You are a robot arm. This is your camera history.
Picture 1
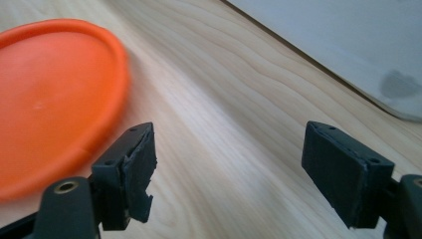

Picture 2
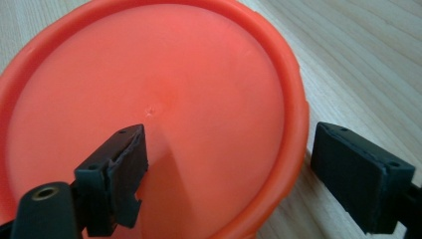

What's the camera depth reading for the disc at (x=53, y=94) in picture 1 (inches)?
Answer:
About 6.5 inches from the camera.
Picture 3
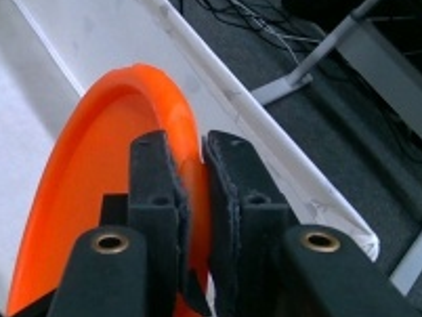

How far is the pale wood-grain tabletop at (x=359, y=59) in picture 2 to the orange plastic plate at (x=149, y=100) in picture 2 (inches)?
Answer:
Around 4.7 inches.
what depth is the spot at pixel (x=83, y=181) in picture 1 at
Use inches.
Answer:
Approximately 2.4 inches.
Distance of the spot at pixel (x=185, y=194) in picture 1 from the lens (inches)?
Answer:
It's about 5.0 inches away.
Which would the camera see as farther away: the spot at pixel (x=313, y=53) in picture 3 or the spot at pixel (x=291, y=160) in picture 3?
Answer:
The spot at pixel (x=313, y=53) in picture 3 is deeper.
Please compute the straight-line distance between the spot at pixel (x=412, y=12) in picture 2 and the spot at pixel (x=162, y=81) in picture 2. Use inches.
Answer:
That's roughly 6.1 inches.
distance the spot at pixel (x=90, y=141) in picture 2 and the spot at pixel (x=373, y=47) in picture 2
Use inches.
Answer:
Around 6.3 inches.
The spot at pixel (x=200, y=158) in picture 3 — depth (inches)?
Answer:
About 4.4 inches from the camera.
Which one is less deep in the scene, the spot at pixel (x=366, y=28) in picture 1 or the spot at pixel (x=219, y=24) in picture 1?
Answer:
The spot at pixel (x=366, y=28) in picture 1, by the look of it.
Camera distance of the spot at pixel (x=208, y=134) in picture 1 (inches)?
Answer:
5.7 inches, roughly.
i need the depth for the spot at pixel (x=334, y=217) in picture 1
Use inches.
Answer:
4.6 inches from the camera.
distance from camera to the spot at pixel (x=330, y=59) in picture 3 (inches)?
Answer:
Somewhere near 83.6 inches.
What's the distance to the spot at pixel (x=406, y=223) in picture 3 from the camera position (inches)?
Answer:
That's 71.6 inches.
